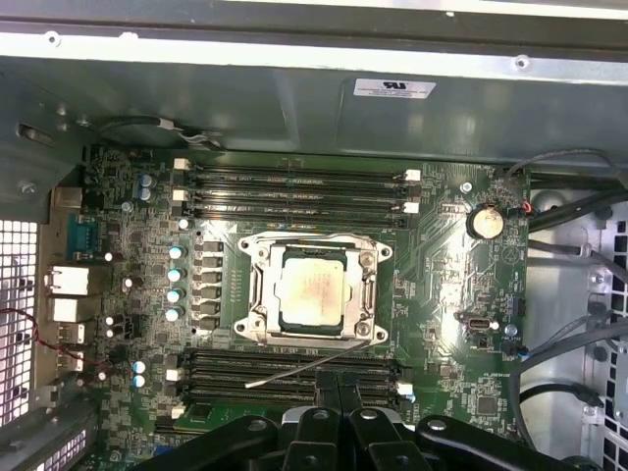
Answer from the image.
Let me know the depth of the surface at (55, 53). Answer in inches. Digits only. Answer: 4.7
How far from the silvery-beige square cpu at (314, 289) is the surface at (485, 171) in inches? Digits only. Answer: 5.6
Say which is more distant from the camera: the surface at (168, 147) or the surface at (151, 125). Answer: surface at (168, 147)
What distance separates the silvery-beige square cpu at (314, 289) from the camera in inches? Digits only. Answer: 10.1
Depth estimate for the surface at (349, 424), please. Answer in inches. Digits only. Answer: 4.5
What distance is the surface at (532, 392) from the camera at in inches? Digits only. Answer: 10.5
Please tell me the depth of the surface at (485, 171) as seen from the camera. Answer in inches. Digits only. Answer: 10.4
Please estimate how far the surface at (168, 147) lies from the surface at (349, 424). Answer in inches. Digits only. Answer: 8.8
